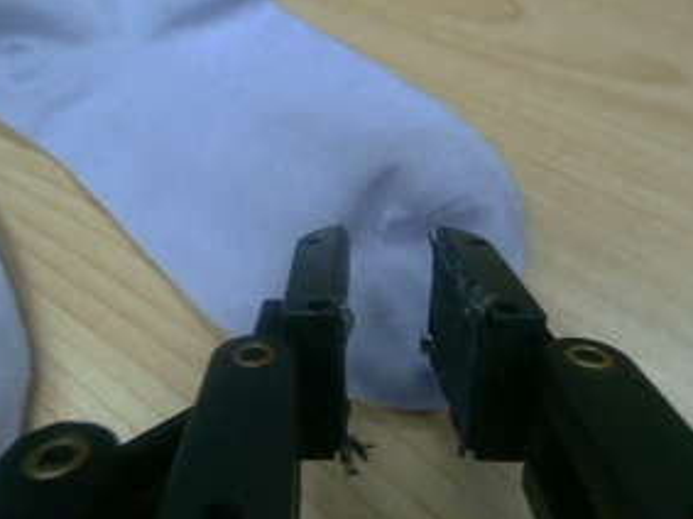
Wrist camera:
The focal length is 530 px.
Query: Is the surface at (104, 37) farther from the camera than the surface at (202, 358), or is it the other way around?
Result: surface at (104, 37)
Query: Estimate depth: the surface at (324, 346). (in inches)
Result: 2.9
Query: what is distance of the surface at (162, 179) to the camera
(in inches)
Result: 5.7
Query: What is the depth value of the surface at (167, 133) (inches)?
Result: 5.9
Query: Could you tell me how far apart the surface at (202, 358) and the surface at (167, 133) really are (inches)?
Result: 2.6
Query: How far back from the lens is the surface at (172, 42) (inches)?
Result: 6.5
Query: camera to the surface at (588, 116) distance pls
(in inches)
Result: 5.8
